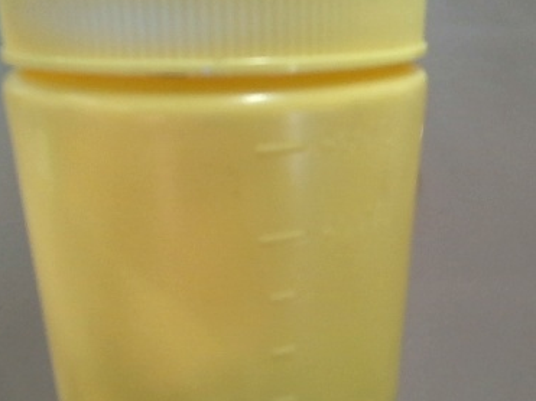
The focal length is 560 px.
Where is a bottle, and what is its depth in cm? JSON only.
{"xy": [213, 13], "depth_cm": 6.2}
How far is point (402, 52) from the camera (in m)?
0.07
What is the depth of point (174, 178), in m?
0.07
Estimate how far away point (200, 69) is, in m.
0.06
